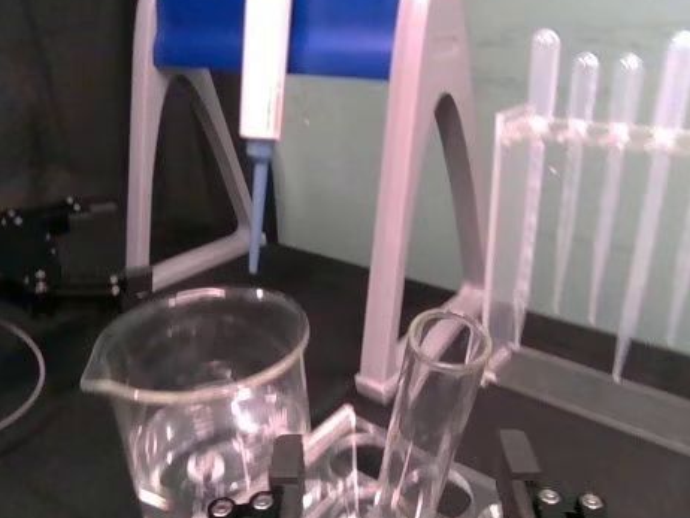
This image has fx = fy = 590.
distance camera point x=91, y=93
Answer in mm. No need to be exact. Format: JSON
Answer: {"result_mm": 831}
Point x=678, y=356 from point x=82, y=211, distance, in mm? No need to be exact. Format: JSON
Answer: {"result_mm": 453}
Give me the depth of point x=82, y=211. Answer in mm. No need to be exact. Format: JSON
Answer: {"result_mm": 429}
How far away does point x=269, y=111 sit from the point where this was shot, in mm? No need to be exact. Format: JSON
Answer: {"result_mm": 408}
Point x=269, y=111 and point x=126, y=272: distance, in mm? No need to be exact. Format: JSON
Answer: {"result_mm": 145}
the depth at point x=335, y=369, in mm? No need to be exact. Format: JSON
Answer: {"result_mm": 443}
